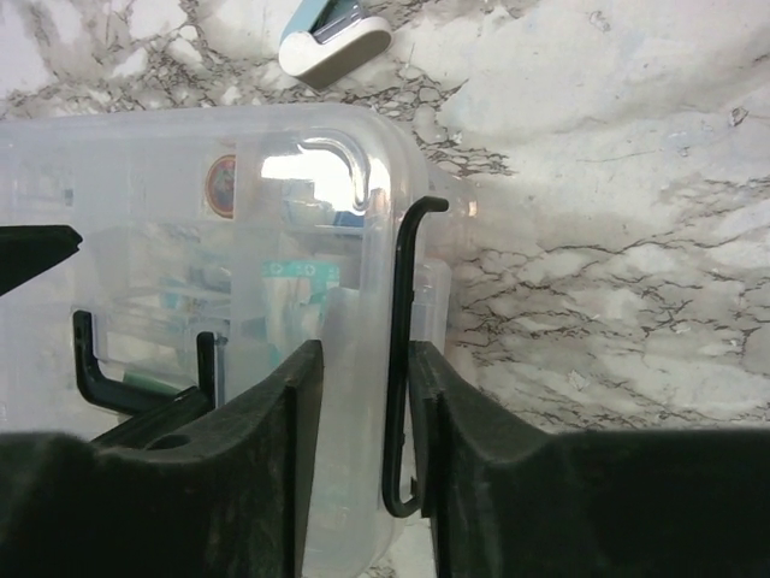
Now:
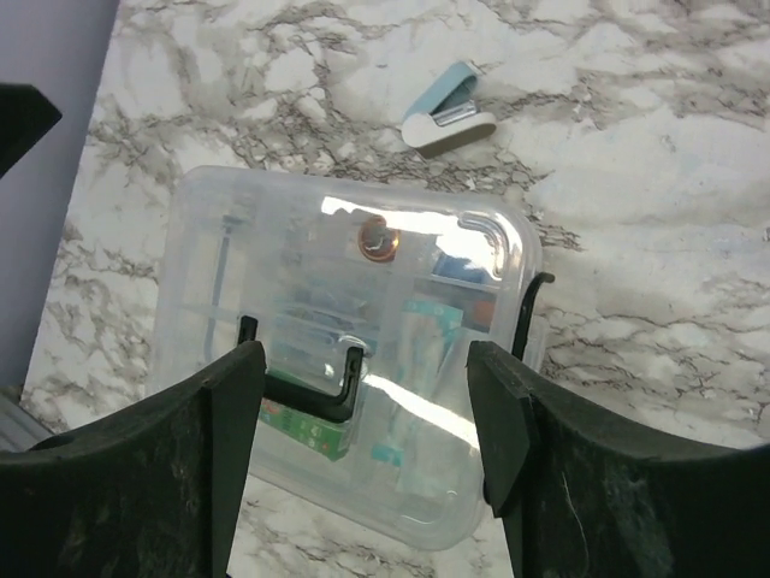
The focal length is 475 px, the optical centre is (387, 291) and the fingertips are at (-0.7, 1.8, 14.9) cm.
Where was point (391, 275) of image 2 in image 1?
[234, 229]
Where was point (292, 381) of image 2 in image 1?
[150, 386]
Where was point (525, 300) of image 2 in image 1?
[400, 238]
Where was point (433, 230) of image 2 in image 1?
[277, 161]
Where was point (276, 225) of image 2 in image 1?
[105, 187]
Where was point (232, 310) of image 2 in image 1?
[65, 305]
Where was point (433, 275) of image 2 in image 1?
[287, 221]
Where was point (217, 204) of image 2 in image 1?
[44, 175]
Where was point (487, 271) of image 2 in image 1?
[349, 205]
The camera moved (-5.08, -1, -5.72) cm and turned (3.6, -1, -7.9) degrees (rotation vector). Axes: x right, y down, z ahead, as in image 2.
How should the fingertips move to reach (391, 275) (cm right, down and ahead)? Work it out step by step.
Match in image 1: (234, 229)
Lens distortion: small
With the camera's turn undone = (234, 229) rotated by (-3.6, 1, 7.9) degrees = (252, 240)
Disparity in x = 252 - 391 = -139 px
Pixels from centre = 252 - 387 = -135 px
Depth = (focal length × move right - pixels from centre × move ahead) / disparity = (475 × (-5.08) - (-135) × (-5.72)) / (-139) = (-2413 - 772.2) / (-139) = -3185.2 / (-139) = 22.9 cm
Right of the camera = (x - centre x) × depth / focal length = (391 - 387) × 22.9 / 475 = 0.2 cm
Down from the camera = (y - centre y) × depth / focal length = (275 - 291) × 22.9 / 475 = -0.8 cm
From the fingertips = (right, down, depth) - fingertips = (0.2, -0.8, 22.9) - (-0.7, 1.8, 14.9) = (0.9, -2.6, 8.0) cm
Is that point where the fingertips would close? no
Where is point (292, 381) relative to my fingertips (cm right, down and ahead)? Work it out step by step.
Match in image 1: (150, 386)
Lens distortion: small
With the camera's turn undone = (150, 386) rotated by (-3.6, 1, 7.9) degrees = (145, 383)
Disparity in x = 145 - 292 = -147 px
Pixels from centre = 145 - 387 = -242 px
Depth = (focal length × move right - pixels from centre × move ahead) / disparity = (475 × (-5.08) - (-242) × (-5.72)) / (-147) = (-2413 - 1384.24) / (-147) = -3797.24 / (-147) = 25.8 cm
Right of the camera = (x - centre x) × depth / focal length = (292 - 387) × 25.8 / 475 = -5.2 cm
Down from the camera = (y - centre y) × depth / focal length = (381 - 291) × 25.8 / 475 = 4.9 cm
From the fingertips = (right, down, depth) - fingertips = (-5.2, 4.9, 25.8) - (-0.7, 1.8, 14.9) = (-4.5, 3.1, 10.9) cm
Is that point where the fingertips would close? no
